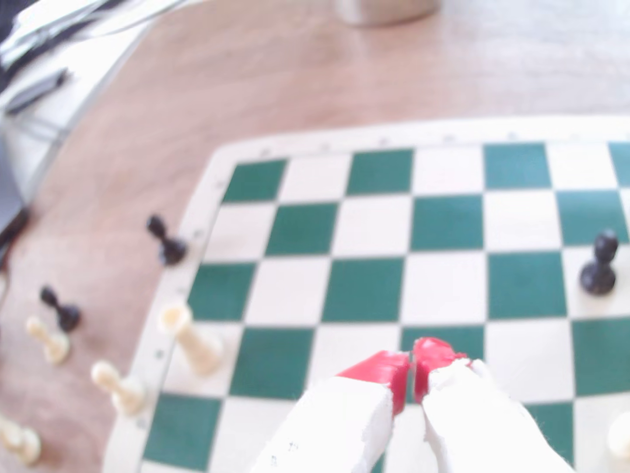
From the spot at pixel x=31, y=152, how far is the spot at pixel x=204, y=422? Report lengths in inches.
13.8 in
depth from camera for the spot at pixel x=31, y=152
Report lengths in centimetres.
43.5 cm
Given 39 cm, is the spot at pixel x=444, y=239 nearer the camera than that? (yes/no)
yes
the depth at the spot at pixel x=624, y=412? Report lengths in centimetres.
17.2 cm
